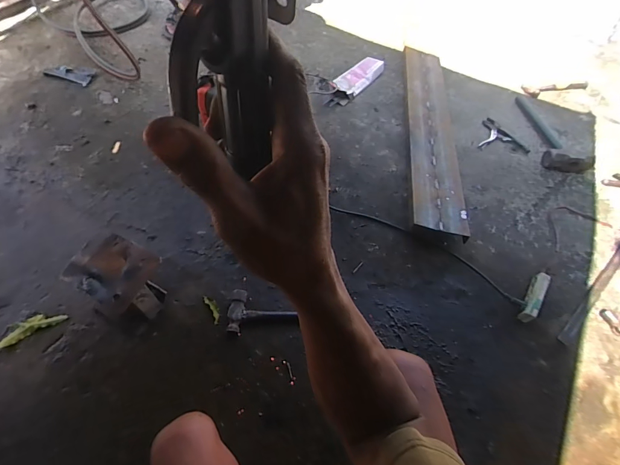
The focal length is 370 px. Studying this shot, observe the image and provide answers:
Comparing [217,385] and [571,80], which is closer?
[217,385]

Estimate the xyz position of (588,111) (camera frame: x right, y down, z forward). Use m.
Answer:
(1.040, -0.452, 1.393)

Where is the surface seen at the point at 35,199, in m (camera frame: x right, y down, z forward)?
(-0.807, -0.097, 1.097)

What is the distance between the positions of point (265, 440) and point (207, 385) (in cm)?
17.0

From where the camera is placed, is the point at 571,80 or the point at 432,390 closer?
the point at 432,390

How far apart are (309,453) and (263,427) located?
108mm

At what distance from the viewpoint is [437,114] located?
1.30 metres

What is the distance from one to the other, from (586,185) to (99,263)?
1.28m

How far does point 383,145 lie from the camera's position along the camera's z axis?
4.056 feet

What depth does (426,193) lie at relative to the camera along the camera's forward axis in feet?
3.38

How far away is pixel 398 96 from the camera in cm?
140.6

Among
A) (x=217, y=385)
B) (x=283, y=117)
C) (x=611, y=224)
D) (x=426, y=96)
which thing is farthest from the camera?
(x=426, y=96)

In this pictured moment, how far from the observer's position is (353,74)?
1431mm

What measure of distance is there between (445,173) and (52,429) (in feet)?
3.76

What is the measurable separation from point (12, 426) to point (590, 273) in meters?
1.33

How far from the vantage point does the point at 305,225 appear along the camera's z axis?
21.8 centimetres

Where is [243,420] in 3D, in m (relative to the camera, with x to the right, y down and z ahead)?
(-0.139, 0.395, 0.783)

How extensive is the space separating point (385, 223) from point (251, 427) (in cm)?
60.2

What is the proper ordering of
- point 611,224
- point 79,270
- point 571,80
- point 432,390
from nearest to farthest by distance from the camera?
point 432,390
point 79,270
point 611,224
point 571,80

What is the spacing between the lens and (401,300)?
2.977ft

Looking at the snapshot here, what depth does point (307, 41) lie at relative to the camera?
1.58 meters

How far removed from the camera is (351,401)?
0.33 meters

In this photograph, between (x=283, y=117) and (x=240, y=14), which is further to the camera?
(x=283, y=117)
